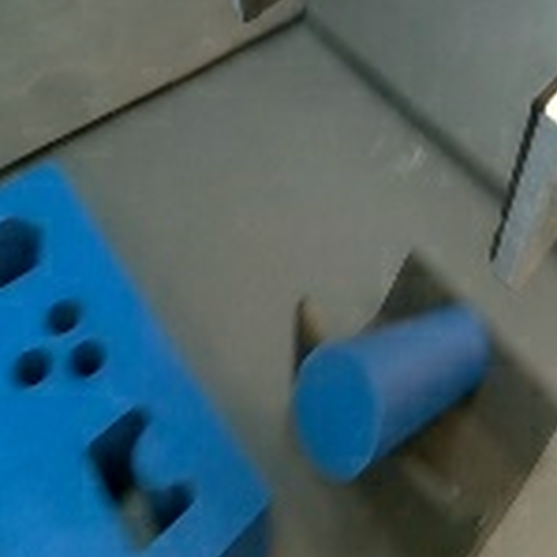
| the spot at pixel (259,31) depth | 0.55 meters. |
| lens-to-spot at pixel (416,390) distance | 0.26 meters. |
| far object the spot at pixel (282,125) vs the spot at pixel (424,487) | The spot at pixel (282,125). |
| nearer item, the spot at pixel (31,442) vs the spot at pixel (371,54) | The spot at pixel (31,442). |
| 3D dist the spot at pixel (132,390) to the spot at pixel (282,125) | 0.25 meters. |
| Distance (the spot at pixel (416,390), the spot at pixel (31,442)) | 0.18 meters. |
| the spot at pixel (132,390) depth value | 0.31 meters. |
